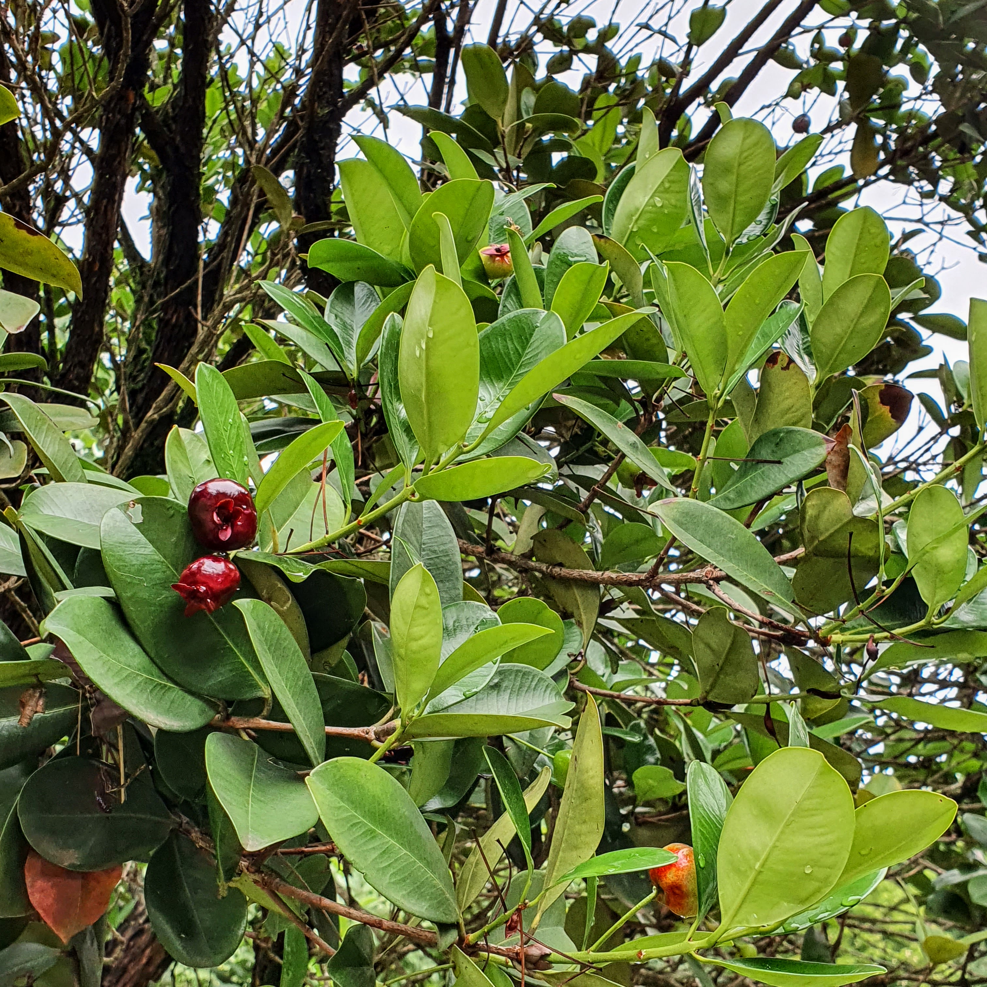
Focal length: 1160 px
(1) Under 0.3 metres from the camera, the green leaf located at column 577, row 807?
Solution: No.
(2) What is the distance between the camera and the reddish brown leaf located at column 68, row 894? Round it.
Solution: 43 centimetres.
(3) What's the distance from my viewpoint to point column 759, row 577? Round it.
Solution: 45 centimetres.
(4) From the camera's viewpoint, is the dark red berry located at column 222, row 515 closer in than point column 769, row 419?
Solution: Yes.
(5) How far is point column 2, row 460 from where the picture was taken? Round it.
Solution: 53 centimetres.
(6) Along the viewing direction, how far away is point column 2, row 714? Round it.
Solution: 40 centimetres.
